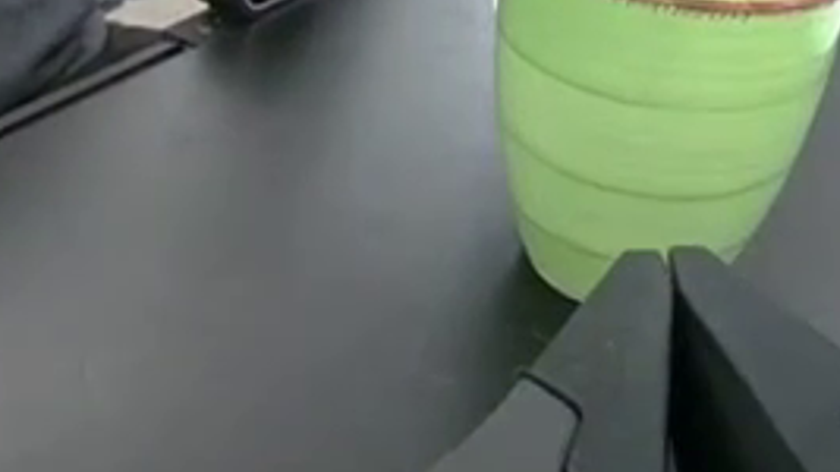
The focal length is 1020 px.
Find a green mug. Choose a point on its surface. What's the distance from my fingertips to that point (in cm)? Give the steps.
Where the fingertips would meet: at (661, 287), depth ~ 10.9 cm
Green mug: at (665, 184), depth ~ 25.4 cm
Forward = object depth - fingertip depth = 25.4 - 10.9 = 14.5 cm
Right of the fingertips ~ 1.5 cm
Down from the fingertips ~ -0.1 cm
Distance = sqrt(forward**2 + right**2 + down**2) = sqrt(14.5**2 + 1.5**2 + (-0.1)**2) = 14.6 cm
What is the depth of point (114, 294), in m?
0.279
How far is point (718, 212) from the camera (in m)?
0.266
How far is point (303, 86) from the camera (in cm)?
37.6
